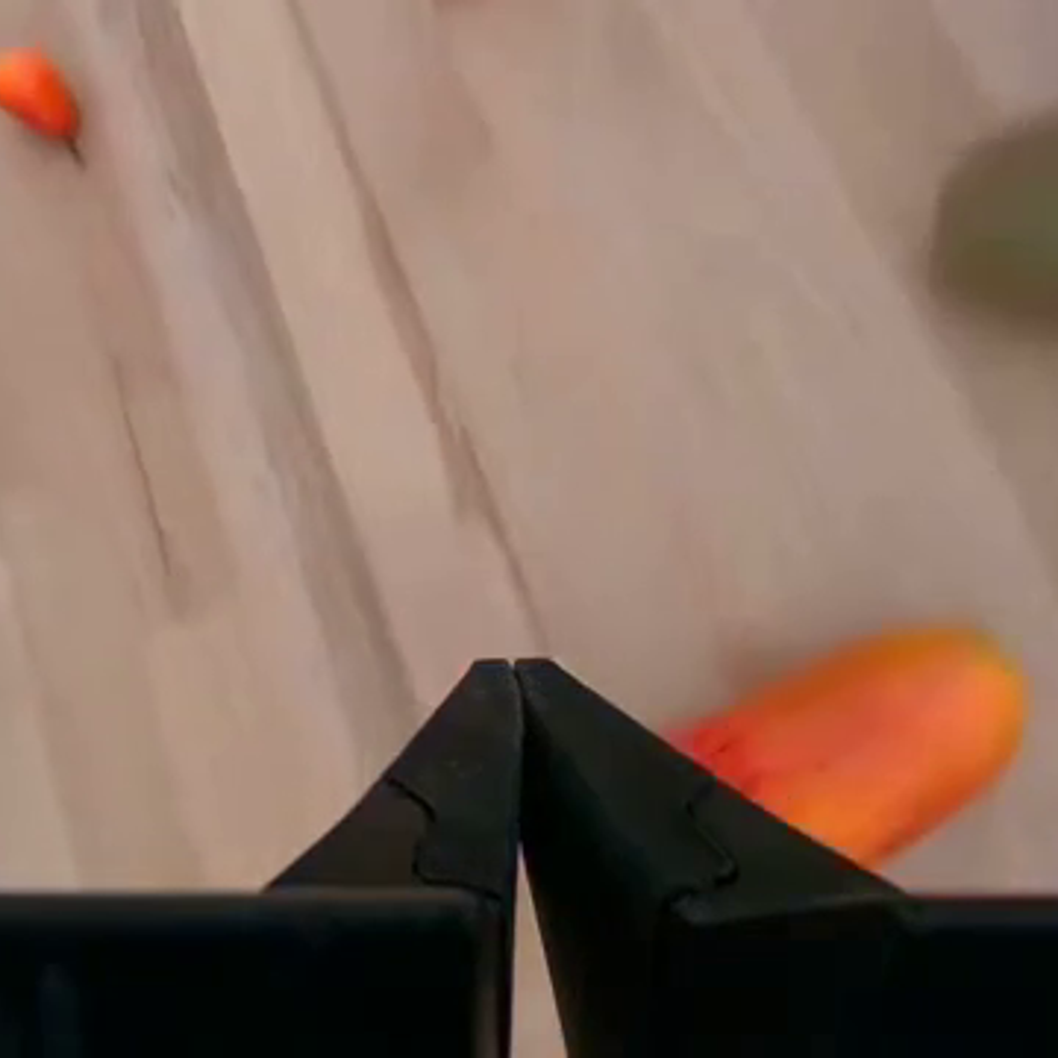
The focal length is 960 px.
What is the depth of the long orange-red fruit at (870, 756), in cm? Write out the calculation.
Actual size ≈ 4.6 cm
Edge pixels: (823, 662), (913, 840)
Size in the image = √((913 - 823)² + (840 - 662)²) = 199 px
Distance from the camera = focal length × actual size / size in the image = 960 × 4.6 / 199 = 22.2 cm
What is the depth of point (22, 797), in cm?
35.1
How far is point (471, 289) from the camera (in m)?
0.329
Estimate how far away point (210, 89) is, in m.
0.375
